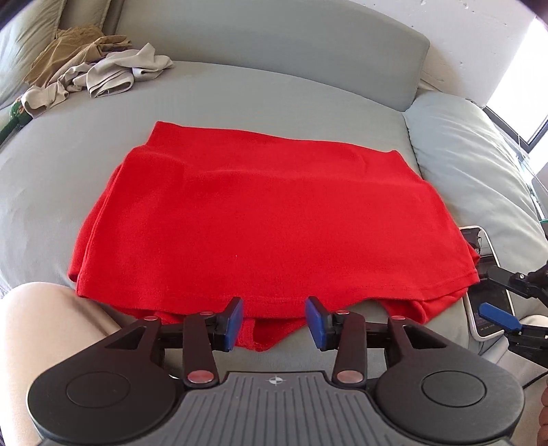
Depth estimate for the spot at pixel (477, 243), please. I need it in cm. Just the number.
28.9
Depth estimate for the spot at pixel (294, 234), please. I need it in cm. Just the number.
23.1
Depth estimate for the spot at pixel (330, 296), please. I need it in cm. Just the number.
20.0
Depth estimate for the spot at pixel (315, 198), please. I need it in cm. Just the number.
26.8
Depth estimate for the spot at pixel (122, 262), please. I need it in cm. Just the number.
16.9
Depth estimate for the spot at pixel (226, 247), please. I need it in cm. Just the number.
20.4
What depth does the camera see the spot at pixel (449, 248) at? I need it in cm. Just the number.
26.6
